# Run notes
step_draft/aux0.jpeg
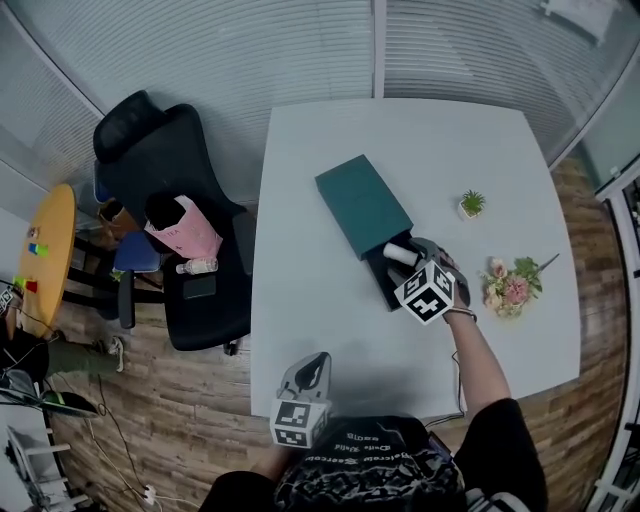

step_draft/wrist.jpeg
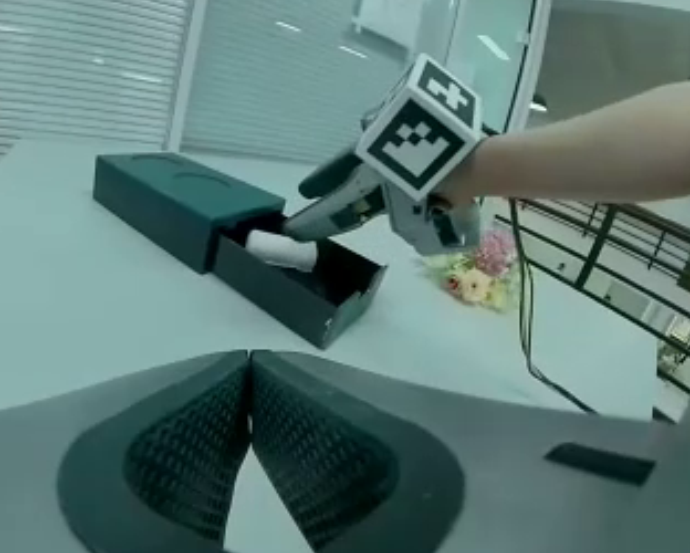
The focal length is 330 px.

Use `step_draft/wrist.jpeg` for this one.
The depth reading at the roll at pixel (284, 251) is 39.0 cm.
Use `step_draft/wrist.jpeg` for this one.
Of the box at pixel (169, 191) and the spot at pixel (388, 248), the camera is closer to the box at pixel (169, 191).
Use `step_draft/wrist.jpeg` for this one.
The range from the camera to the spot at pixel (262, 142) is 97.3 cm.
